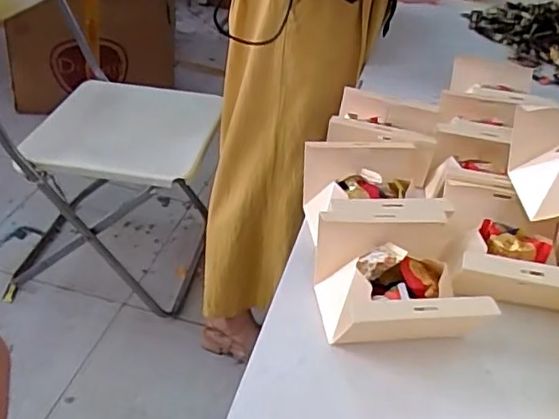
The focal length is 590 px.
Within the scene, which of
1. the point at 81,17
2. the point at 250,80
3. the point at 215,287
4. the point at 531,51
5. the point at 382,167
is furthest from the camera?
the point at 81,17

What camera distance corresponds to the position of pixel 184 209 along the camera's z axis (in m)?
1.75

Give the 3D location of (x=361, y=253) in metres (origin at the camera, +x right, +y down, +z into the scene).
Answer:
(0.079, 0.042, 0.566)

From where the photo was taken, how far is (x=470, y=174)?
644 mm

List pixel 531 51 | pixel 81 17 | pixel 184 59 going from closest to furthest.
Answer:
pixel 531 51 → pixel 81 17 → pixel 184 59

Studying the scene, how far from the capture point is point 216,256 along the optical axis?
4.248ft

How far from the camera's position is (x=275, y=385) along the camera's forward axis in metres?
0.48

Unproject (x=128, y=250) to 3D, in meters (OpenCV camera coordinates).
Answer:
(-0.406, 0.109, 1.623)

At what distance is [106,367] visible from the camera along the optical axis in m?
1.38

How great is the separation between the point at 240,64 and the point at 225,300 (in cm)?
53.7

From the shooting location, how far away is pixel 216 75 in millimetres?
2435

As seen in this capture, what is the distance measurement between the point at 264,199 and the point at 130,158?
410mm

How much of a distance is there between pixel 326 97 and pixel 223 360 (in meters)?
0.66

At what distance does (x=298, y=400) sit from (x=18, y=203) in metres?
1.40

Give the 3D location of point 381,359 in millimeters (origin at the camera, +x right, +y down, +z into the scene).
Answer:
(90, 131, 519)

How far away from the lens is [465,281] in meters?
0.54

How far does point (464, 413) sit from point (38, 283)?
1244 millimetres

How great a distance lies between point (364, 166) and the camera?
673mm

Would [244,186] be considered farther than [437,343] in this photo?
Yes

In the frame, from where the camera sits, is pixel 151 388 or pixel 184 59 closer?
pixel 151 388

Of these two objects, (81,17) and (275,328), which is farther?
(81,17)

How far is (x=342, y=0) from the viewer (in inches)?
34.66

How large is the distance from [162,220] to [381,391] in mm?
1308
